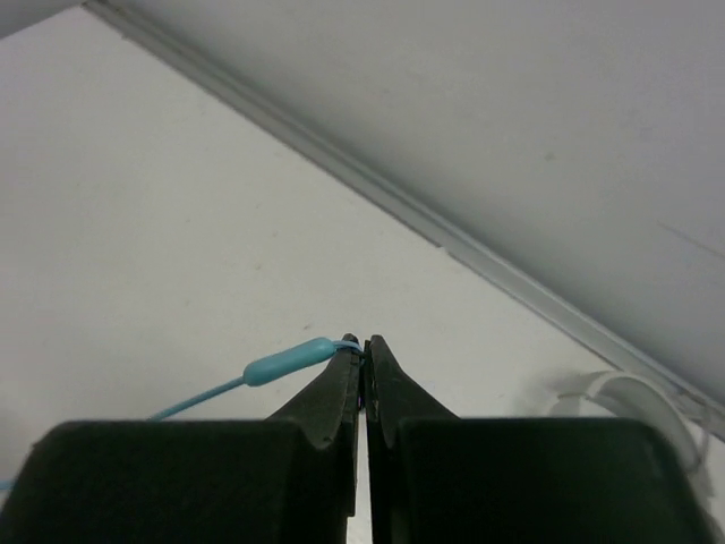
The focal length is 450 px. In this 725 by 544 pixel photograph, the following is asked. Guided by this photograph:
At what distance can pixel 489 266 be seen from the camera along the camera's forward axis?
22.15 inches

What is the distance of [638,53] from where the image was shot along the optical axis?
0.360 m

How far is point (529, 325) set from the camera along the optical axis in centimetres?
52.8

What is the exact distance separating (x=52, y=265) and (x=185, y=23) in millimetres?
407

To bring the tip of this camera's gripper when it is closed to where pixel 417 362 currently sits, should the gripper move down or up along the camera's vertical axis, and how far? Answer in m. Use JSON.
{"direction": "down", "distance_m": 0.066}

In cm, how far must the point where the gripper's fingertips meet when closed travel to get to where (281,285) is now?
35.7

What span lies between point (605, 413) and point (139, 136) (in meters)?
0.628

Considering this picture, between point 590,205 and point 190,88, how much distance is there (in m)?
0.529

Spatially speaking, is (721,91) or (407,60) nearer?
(721,91)

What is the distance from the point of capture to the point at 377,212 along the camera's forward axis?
0.562m

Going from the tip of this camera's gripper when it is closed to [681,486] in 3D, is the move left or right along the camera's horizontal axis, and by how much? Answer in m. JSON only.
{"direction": "right", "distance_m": 0.024}

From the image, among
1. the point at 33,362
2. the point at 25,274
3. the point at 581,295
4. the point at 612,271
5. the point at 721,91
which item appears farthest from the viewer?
the point at 581,295

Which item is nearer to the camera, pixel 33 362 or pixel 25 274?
pixel 33 362

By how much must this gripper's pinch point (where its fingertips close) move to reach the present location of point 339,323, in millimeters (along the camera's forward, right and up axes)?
(337, -23, -25)

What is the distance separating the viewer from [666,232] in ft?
1.465

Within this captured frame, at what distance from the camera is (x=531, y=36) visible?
39.7 centimetres

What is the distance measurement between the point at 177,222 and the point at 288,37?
0.272m

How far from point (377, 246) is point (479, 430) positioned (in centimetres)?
50.8

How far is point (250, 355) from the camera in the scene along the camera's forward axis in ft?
1.486

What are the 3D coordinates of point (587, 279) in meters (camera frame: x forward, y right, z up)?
(0.540, 0.278, 0.000)

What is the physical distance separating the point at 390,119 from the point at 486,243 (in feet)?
0.670

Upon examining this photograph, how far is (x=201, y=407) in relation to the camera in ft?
1.387

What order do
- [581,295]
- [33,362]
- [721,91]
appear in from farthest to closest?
1. [581,295]
2. [33,362]
3. [721,91]

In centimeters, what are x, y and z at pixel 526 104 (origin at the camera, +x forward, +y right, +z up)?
(44.2, 16.7, 17.7)

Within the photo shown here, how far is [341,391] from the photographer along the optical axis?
94mm

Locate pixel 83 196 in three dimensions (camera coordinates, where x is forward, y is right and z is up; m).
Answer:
(0.499, -0.315, 0.094)

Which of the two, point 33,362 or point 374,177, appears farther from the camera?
point 374,177
